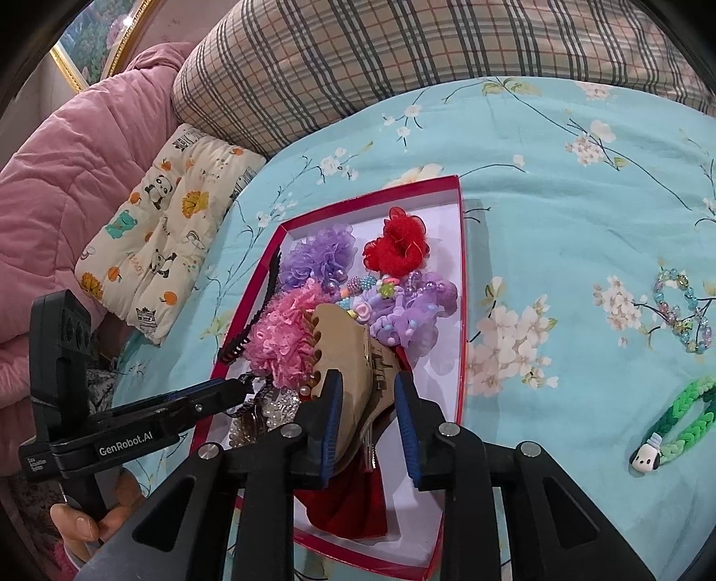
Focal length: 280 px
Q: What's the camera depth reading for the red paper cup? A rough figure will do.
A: I can't tell, because I don't see any red paper cup.
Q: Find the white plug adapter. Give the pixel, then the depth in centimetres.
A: The camera can't see the white plug adapter from here.
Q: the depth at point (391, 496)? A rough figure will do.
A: Looks like 13 cm.
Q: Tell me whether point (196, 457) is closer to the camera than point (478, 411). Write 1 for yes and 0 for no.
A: 1
